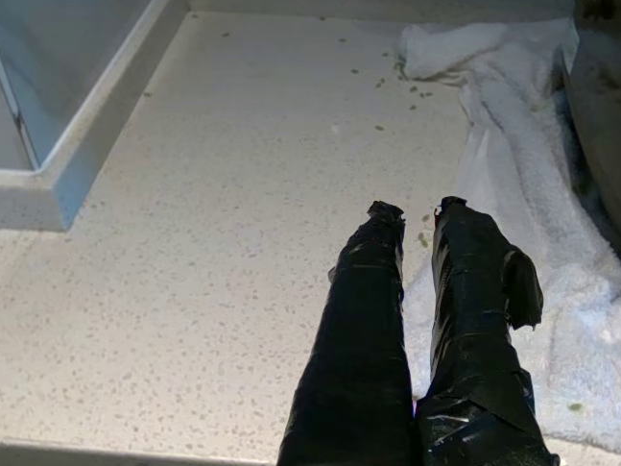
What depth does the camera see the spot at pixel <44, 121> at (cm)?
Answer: Roughly 45.0 centimeters from the viewpoint.
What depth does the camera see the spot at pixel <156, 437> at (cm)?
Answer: Roughly 33.9 centimeters from the viewpoint.
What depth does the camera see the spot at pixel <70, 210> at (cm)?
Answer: Roughly 46.5 centimeters from the viewpoint.
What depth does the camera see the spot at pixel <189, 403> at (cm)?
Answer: Roughly 35.4 centimeters from the viewpoint.
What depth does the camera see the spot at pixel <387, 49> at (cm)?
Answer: Roughly 69.5 centimeters from the viewpoint.
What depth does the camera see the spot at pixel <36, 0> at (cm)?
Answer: Roughly 43.8 centimeters from the viewpoint.
